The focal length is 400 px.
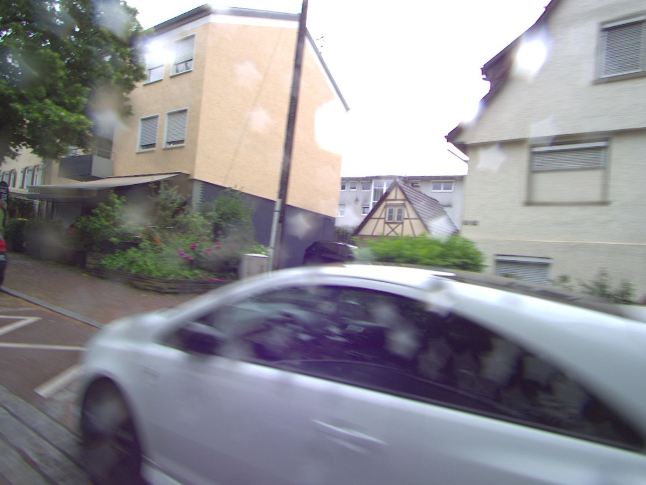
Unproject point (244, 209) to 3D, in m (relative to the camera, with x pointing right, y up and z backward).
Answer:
(-3.33, 1.33, -16.88)

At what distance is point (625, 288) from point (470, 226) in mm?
3626

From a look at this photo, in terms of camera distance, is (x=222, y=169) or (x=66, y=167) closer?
(x=222, y=169)

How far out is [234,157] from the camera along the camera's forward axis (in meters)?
16.2

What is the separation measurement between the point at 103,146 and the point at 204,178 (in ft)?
27.1

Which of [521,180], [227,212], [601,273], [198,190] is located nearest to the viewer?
[601,273]

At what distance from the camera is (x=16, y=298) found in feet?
23.3

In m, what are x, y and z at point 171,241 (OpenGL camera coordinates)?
(-4.37, 0.02, -11.56)

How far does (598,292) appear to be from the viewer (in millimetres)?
8022

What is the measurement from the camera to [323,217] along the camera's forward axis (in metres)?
21.7

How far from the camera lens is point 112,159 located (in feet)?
59.6

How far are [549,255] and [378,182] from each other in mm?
31552

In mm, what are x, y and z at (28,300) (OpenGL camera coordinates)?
(-5053, -952, -6886)

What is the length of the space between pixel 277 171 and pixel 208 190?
12.8 ft

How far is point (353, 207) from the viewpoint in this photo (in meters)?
41.9

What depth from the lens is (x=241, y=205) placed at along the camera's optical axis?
47.7ft

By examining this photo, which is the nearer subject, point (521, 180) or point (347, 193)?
point (521, 180)

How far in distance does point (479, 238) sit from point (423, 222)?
43.2 ft

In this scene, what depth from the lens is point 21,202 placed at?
21.0 m

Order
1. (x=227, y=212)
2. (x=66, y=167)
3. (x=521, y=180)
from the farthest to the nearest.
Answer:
1. (x=66, y=167)
2. (x=227, y=212)
3. (x=521, y=180)

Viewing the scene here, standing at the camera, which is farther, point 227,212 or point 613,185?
point 227,212

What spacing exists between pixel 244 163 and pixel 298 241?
197 inches

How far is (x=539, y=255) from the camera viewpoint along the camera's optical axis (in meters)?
9.45
